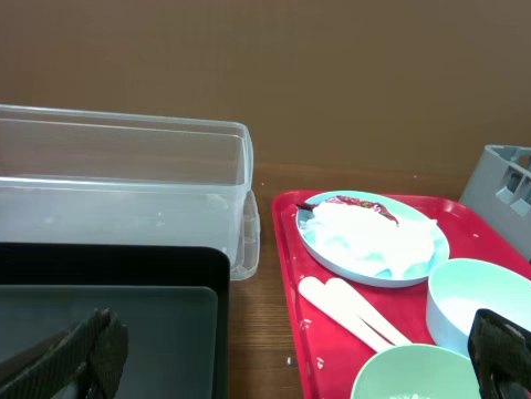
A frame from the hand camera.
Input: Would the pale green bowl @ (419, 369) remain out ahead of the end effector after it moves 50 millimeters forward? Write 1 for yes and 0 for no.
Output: 1
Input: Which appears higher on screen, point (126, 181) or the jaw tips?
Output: point (126, 181)
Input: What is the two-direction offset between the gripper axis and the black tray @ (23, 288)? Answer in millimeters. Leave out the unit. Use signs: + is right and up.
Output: [-240, -134]
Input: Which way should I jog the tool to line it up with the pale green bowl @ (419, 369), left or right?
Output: right
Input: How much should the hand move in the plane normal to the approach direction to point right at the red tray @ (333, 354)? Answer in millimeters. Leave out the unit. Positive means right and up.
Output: [30, -170]
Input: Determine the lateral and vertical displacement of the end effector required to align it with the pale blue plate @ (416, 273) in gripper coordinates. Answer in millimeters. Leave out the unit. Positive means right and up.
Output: [131, -175]
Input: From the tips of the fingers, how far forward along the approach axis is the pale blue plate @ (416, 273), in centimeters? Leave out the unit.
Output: 25.1
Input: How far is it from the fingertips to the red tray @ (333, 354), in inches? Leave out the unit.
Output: 8.7
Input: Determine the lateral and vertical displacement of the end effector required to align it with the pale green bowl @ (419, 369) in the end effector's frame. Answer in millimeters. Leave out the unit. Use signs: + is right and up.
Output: [87, -146]
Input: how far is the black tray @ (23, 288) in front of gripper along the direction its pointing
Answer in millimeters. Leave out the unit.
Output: 175
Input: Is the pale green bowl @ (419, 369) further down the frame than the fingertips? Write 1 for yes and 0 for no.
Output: 1
